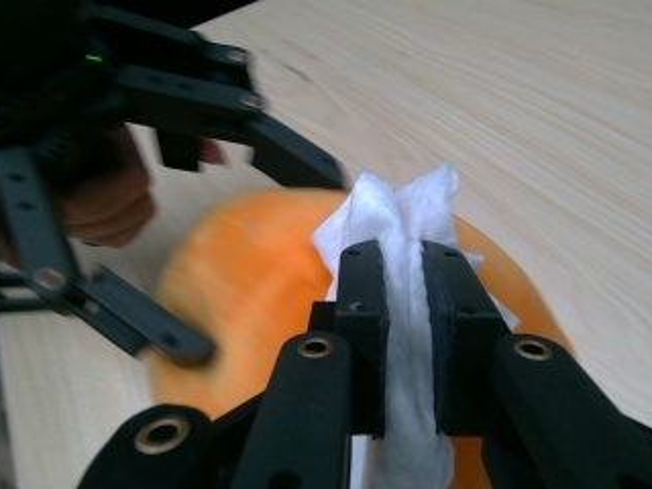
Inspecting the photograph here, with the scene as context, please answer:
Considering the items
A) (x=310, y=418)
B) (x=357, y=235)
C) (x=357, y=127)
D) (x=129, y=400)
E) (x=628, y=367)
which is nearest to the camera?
(x=310, y=418)

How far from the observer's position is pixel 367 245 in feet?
0.318

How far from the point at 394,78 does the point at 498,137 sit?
111 mm

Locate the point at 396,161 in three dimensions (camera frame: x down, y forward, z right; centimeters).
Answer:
(-5.4, 28.7, 4.6)

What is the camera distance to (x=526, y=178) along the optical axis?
0.256 metres

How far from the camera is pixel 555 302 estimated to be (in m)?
0.201

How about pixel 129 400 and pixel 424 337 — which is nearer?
pixel 424 337

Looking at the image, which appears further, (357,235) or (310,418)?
(357,235)

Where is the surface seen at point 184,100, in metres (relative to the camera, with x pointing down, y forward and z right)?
(-0.050, 0.156, -0.049)

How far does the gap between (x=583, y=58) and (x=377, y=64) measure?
0.530ft

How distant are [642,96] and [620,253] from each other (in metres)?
0.147

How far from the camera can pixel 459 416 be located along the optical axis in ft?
0.245

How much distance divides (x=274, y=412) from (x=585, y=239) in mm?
219

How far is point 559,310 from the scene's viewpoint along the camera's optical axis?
19.8cm

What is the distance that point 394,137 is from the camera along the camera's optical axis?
303mm

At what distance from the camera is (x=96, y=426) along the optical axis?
20.5 centimetres

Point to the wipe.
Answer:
(402, 219)

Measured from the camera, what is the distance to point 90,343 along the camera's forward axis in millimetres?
236

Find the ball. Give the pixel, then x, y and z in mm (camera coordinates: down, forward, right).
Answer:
[249, 276], at (8, 108, -18)
